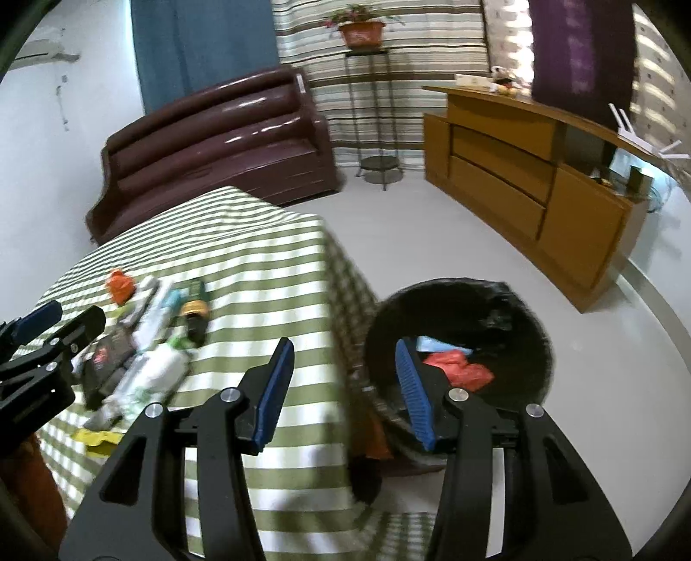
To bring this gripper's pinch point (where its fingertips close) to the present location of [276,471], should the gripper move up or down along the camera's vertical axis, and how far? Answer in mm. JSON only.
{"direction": "down", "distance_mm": 78}

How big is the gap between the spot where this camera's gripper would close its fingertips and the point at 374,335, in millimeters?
182

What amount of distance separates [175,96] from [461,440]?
8.267 feet

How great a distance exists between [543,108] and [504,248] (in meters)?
0.69

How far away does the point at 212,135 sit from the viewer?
165.5 centimetres

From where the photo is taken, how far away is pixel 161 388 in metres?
0.15

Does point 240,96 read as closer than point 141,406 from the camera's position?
No

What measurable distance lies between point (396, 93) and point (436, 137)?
505mm

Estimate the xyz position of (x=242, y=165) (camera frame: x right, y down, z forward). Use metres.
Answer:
(-0.657, -0.723, 1.498)

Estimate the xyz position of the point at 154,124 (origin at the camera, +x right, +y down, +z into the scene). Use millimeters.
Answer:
(-1508, -1215, 1426)

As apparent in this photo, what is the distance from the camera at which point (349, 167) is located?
2.06 meters

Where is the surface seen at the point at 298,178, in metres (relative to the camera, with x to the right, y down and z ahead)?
(-0.300, -0.632, 1.582)

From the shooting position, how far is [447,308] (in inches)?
13.96

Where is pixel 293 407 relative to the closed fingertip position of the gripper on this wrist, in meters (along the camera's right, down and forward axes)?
(-0.035, 0.046, 0.026)

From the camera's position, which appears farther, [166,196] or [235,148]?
[235,148]

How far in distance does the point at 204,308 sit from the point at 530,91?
172.7 centimetres

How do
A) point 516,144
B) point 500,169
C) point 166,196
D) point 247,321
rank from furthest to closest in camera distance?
point 166,196
point 500,169
point 516,144
point 247,321

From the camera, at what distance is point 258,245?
293mm

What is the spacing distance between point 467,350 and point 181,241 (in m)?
0.47

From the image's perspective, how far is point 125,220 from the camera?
129.6cm

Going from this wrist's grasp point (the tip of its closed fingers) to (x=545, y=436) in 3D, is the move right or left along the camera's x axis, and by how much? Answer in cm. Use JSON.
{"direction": "right", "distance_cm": 5.7}

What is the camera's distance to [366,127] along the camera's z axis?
172.9 centimetres

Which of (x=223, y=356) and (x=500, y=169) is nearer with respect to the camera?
(x=223, y=356)

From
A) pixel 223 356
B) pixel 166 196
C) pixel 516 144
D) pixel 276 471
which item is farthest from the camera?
pixel 166 196

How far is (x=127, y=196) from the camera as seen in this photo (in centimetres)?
153.6

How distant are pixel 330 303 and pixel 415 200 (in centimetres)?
146.1

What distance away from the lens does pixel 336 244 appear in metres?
0.35
